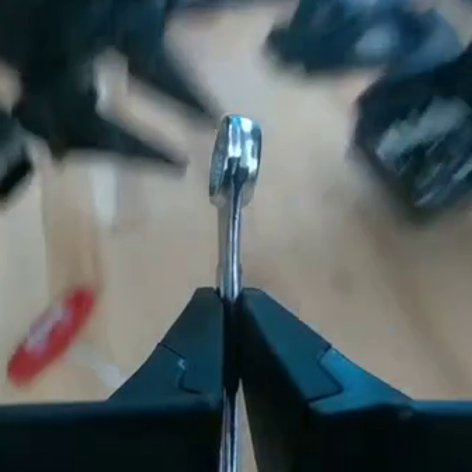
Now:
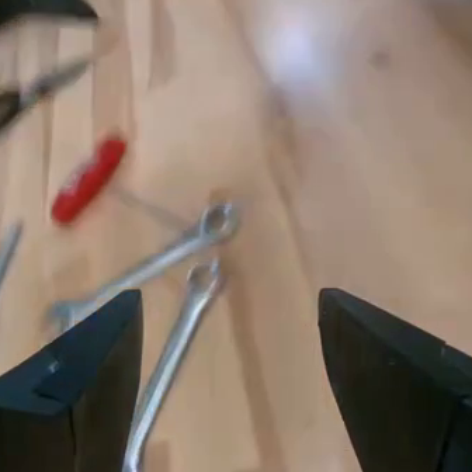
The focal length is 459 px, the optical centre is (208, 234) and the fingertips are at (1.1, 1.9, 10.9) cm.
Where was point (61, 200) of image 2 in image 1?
[21, 355]
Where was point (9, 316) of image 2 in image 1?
out of view
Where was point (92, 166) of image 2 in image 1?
[62, 322]
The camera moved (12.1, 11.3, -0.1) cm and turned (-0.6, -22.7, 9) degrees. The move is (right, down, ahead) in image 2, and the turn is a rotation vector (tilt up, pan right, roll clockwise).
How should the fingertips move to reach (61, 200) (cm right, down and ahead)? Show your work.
Match in image 1: (21, 355)
Lens distortion: small
Without the rotation = (21, 355) rotated by (0.6, 22.7, -9) degrees = (231, 354)
Parallax in x = 231 - 61 = 170 px
Pixels from centre = 231 - 208 = 23 px
Depth = (focal length * move right - pixels from centre * move ahead) / parallax = (459 * 12.1 - 23 * (-0.1)) / 170 = (5553.9 - (-2.3)) / 170 = 5556.2 / 170 = 32.7 cm
Right of the camera = (x - centre x) * depth / focal length = (61 - 208) * 32.7 / 459 = -10.5 cm
Down from the camera = (y - centre y) * depth / focal length = (200 - 234) * 32.7 / 459 = -2.4 cm
Offset = (right, down, depth) - fingertips = (-10.5, -2.4, 32.7) - (1.1, 1.9, 10.9) = (-11.6, -4.3, 21.8) cm
Is that point where the fingertips would close? no
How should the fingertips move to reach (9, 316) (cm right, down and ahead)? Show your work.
Match in image 1: out of view, so can't triangulate
Depth by eye ≈ 30.9 cm
Right of the camera = (x - centre x) * depth / focal length = (9 - 208) * 30.9 / 459 = -13.4 cm
Down from the camera = (y - centre y) * depth / focal length = (316 - 234) * 30.9 / 459 = 5.5 cm
Offset = (right, down, depth) - fingertips = (-13.4, 5.5, 30.9) - (1.1, 1.9, 10.9) = (-14.5, 3.6, 20.0) cm
Is that point where the fingertips would close? no
